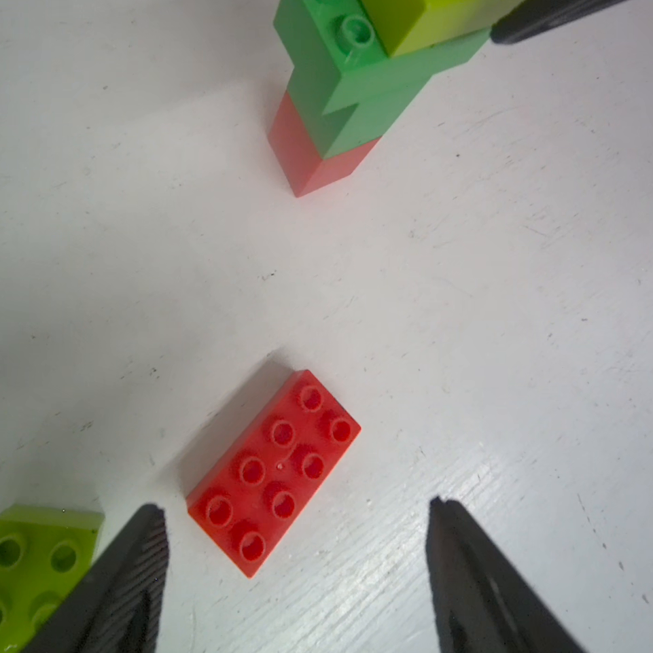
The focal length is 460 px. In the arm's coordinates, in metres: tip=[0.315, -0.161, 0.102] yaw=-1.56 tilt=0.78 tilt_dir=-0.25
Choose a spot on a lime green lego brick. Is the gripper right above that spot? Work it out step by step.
Lime green lego brick: at (37, 557)
Spot straight below the gripper: (253, 477)
Offset right in the picture ~ -0.066 m
Offset up in the picture ~ -0.020 m
Picture right, in the arm's axes = (cos(yaw), sin(yaw)) = (cos(-1.56), sin(-1.56)) = (0.011, -1.000)
Picture up, in the arm's axes = (-sin(yaw), cos(yaw)) = (1.000, 0.011)
Move = offset right * picture right + offset up * picture up = -0.066 * (0.011, -1.000) + (-0.020) * (1.000, 0.011) = (-0.021, 0.066) m
Target = tip + move = (0.315, -0.161) + (-0.021, 0.066) = (0.294, -0.095) m
Length of the move = sqrt((-0.021)**2 + 0.066**2) = 0.069 m
Lined up (within 0.02 m)? 0.069 >= 0.02, so no
